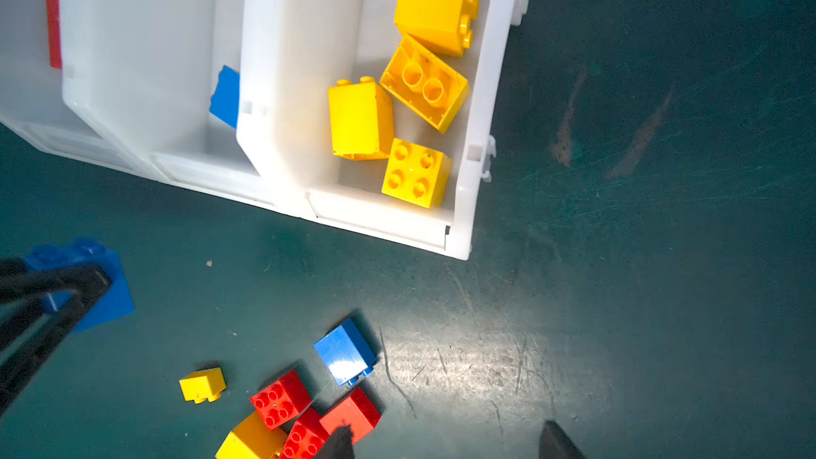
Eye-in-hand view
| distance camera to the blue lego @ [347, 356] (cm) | 24.9 |
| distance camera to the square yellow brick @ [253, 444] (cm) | 26.6 |
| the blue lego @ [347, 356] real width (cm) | 3.6 |
